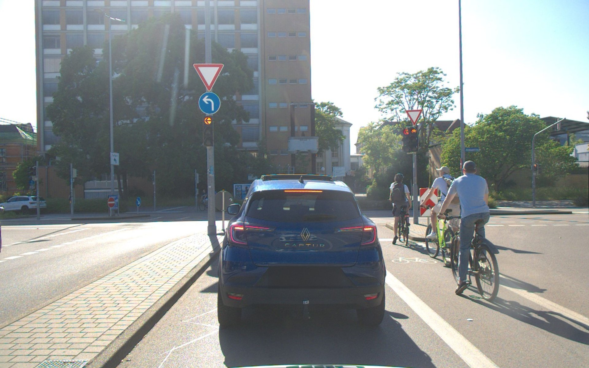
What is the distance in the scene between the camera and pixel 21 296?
22.5 ft

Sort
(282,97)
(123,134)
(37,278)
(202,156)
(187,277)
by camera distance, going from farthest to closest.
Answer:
(282,97) > (202,156) > (123,134) > (37,278) > (187,277)

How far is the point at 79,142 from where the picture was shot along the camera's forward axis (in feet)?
180

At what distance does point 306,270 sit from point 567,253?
327 inches

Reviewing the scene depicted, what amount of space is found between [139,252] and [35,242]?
18.1ft

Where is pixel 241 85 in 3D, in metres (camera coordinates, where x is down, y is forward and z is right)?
(-10.24, 55.69, -6.51)

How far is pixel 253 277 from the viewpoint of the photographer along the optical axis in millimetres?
4854

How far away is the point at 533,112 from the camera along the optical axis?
4517 cm

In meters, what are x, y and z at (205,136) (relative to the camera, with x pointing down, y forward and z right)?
(-4.50, 53.02, -9.99)

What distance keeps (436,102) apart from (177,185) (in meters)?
35.2

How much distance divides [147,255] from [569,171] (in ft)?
189

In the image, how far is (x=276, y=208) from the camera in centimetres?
490

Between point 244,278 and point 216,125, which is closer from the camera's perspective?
point 244,278

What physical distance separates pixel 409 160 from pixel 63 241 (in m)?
29.6

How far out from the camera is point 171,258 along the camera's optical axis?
30.4 feet

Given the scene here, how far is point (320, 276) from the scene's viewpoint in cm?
487

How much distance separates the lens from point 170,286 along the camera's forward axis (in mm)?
6778

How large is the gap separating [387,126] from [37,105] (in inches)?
2135

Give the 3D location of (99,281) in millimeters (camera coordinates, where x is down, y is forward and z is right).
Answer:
(1388, 7135, -2872)

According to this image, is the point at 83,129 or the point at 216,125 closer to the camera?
the point at 83,129

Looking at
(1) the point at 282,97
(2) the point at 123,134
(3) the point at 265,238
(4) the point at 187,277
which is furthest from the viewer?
(1) the point at 282,97

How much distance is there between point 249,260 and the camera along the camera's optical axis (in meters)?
4.82

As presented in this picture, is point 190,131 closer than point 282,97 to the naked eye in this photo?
Yes
